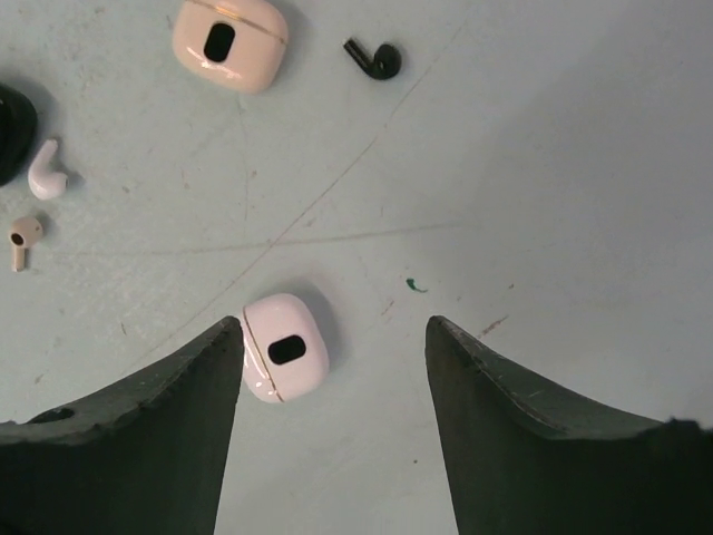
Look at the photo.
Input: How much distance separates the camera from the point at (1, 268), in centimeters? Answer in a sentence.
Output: The distance between the lens and the point at (1, 268) is 25.3 centimeters.
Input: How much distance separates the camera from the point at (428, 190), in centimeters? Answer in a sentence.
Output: The distance between the lens and the point at (428, 190) is 25.3 centimeters.
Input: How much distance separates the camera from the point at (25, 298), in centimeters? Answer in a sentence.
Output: The distance between the lens and the point at (25, 298) is 25.5 centimeters.
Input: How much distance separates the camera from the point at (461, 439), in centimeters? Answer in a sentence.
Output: The distance between the lens and the point at (461, 439) is 10.5 centimeters.
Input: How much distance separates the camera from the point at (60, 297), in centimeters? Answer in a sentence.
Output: The distance between the lens and the point at (60, 297) is 25.5 centimeters.
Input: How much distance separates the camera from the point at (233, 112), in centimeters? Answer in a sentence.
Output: The distance between the lens and the point at (233, 112) is 24.8 centimeters.
